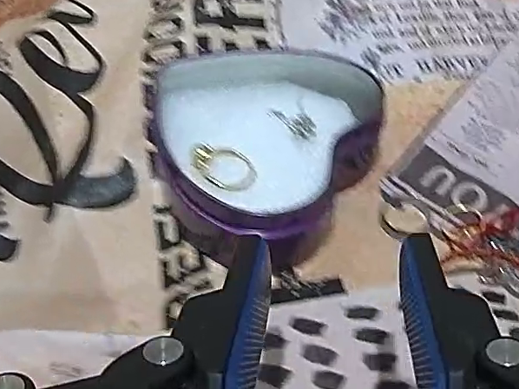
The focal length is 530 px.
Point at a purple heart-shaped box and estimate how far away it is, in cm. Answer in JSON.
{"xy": [285, 209], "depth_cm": 17.4}
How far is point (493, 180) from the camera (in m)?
0.236
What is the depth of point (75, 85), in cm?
27.0
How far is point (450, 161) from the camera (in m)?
0.245
